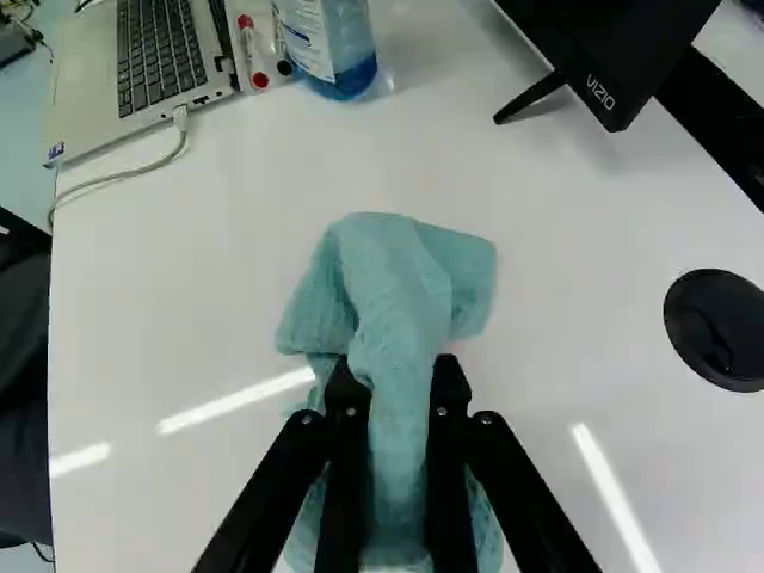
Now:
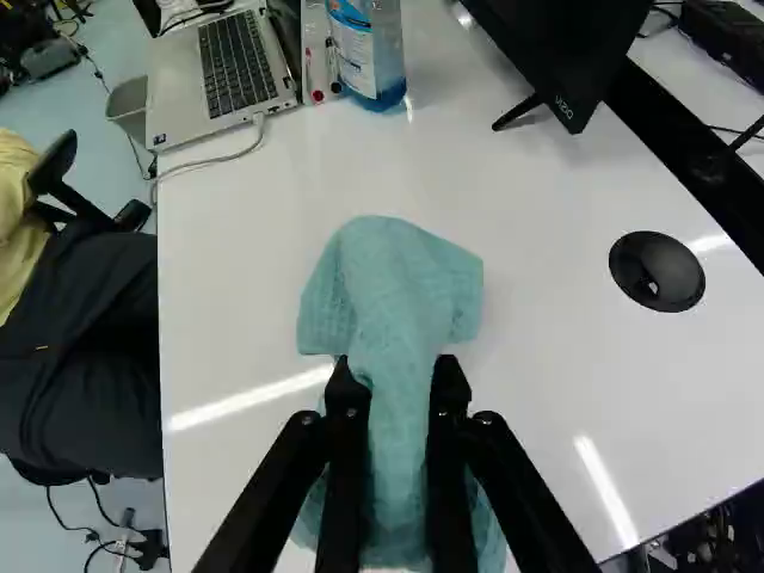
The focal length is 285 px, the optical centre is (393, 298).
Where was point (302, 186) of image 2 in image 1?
[238, 211]
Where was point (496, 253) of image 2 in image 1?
[506, 309]
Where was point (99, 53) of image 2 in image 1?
[57, 38]
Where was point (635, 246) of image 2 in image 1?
[703, 295]
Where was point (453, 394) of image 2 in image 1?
on the gripper
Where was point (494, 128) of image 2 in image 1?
[497, 120]
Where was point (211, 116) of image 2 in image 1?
[121, 114]
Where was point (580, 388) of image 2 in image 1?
[633, 523]
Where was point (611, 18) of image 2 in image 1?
out of view
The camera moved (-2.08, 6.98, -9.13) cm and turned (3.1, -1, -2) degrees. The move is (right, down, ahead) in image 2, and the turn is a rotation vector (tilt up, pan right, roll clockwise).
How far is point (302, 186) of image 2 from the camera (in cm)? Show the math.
Same point in image 1: (238, 211)
Lens distortion: small
With the camera's turn undone = (238, 211) rotated by (-3.1, 1, 2) degrees = (249, 223)
Parallax in x = 249 - 302 = -53 px
Pixels from centre = 249 - 393 = -144 px
Depth = (focal length * move right - pixels from centre * move ahead) / parallax = (285 * (-2.08) - (-144) * (-9.13)) / (-53) = (-592.8 - 1314.72) / (-53) = -1907.52 / (-53) = 36.0 cm
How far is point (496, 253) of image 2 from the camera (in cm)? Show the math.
Same point in image 1: (506, 309)
Lens distortion: small
With the camera's turn undone = (506, 309) rotated by (-3.1, 1, 2) degrees = (512, 329)
Parallax in y = 329 - 253 = 76 px
Pixels from centre = 329 - 298 = 31 px
Depth = (focal length * move down - pixels from centre * move ahead) / parallax = (285 * 6.98 - 31 * (-9.13)) / 76 = (1989.3 - (-283.03)) / 76 = 2272.33 / 76 = 29.9 cm
